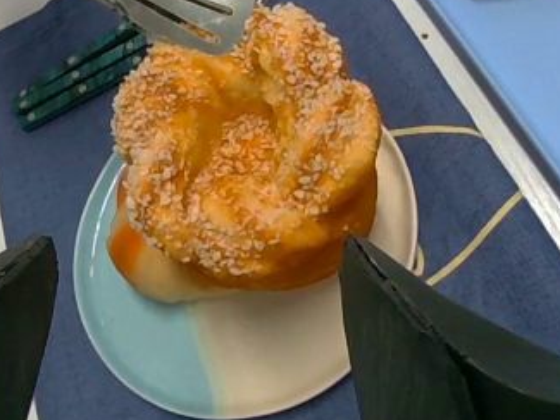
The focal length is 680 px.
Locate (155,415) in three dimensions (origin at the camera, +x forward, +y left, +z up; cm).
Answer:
(37.1, 6.8, -11.3)

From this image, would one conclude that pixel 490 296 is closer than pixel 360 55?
Yes

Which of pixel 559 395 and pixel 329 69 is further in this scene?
pixel 329 69

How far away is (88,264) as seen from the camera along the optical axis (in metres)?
0.41

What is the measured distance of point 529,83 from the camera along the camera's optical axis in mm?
372

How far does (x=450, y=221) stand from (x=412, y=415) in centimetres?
26.4

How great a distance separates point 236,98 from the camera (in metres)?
0.30

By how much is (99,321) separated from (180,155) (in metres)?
0.15

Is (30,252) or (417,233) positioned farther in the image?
(417,233)

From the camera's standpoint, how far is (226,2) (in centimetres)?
28.9

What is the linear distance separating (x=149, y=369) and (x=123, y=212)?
0.294 ft

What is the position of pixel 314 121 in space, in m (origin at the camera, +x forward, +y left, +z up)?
(0.278, -0.014, 0.037)

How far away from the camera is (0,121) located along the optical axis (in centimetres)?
49.8

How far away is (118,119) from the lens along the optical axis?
0.991ft

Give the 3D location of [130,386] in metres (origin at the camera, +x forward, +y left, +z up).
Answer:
(0.371, 0.083, -0.097)

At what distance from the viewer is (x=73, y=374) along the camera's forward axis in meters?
0.40

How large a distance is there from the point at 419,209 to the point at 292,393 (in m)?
0.12

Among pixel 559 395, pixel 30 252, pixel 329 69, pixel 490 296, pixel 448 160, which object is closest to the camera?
pixel 559 395

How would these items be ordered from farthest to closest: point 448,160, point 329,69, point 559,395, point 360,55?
point 360,55
point 448,160
point 329,69
point 559,395

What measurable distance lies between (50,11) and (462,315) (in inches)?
19.64

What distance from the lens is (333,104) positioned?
0.28 m

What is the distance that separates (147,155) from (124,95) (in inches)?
1.32

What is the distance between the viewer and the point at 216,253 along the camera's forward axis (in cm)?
28.5
